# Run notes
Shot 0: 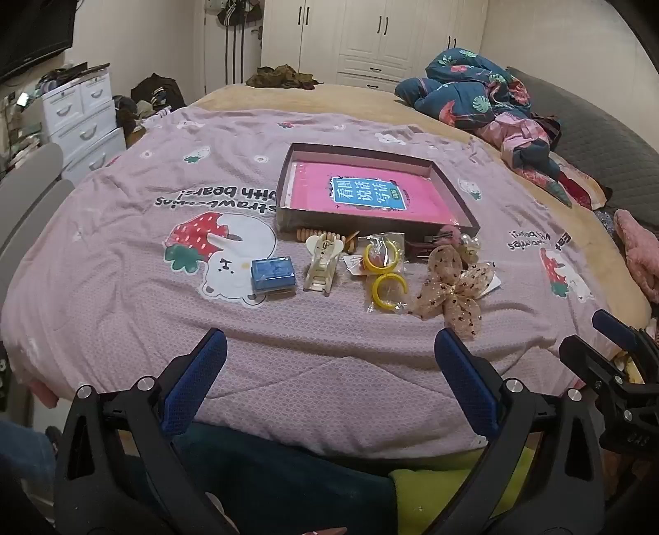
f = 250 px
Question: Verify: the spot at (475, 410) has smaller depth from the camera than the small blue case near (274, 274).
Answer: yep

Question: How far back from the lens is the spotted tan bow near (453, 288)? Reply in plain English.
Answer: It's about 26.9 cm away.

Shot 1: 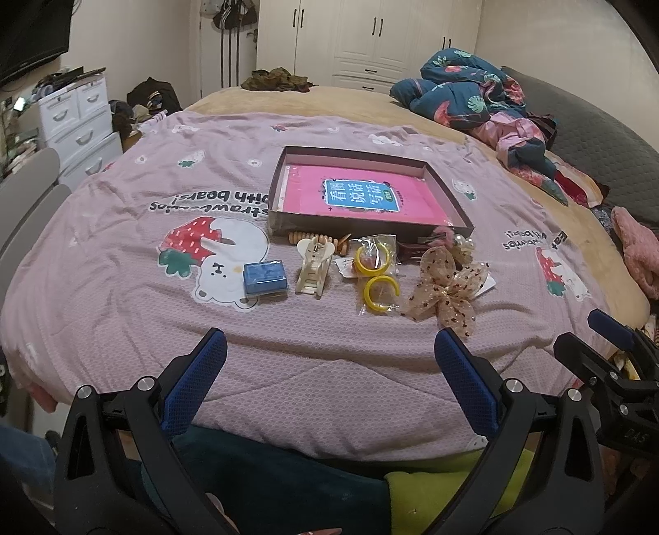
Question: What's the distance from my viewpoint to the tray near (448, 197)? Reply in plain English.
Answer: Close to 42.0 cm.

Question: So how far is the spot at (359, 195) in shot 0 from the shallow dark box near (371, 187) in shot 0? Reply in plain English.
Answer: I'd say 3.8 cm.

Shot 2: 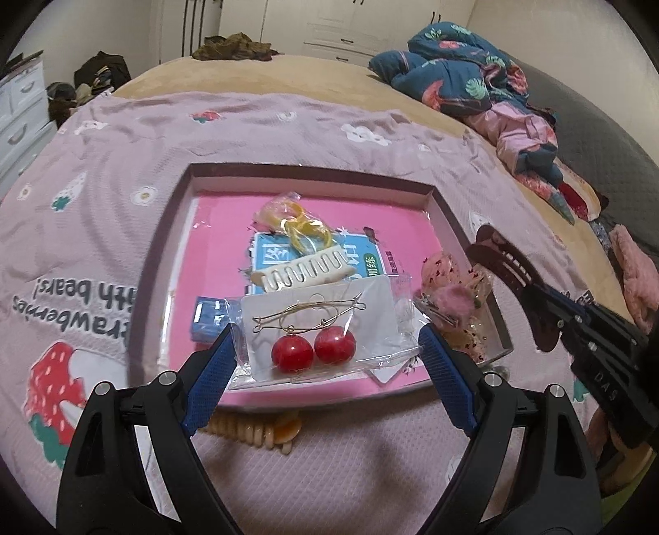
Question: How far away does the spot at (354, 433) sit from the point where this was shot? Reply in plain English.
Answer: It's roughly 15.1 cm from the lens.

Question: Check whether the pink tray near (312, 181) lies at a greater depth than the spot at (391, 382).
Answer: yep

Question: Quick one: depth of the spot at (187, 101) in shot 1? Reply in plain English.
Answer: Roughly 244.5 cm from the viewpoint.

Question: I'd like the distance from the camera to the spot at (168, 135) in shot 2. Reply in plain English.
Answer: About 29.6 cm from the camera.

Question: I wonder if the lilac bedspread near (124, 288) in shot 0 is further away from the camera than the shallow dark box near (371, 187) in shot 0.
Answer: nope

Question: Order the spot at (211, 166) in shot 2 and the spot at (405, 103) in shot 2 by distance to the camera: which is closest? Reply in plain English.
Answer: The spot at (211, 166) in shot 2.

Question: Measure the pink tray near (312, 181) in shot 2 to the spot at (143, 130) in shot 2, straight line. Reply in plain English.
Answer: Looks like 33.0 cm.

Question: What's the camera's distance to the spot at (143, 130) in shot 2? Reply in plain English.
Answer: The camera is 30.2 cm from the spot at (143, 130) in shot 2.

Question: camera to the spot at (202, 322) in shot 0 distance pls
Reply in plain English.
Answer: Roughly 21.9 cm from the viewpoint.

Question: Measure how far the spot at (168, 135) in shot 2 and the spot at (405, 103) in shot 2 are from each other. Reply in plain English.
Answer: Looks like 80.2 cm.

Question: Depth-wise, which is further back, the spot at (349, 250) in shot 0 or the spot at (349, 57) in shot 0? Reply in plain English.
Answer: That's the spot at (349, 57) in shot 0.

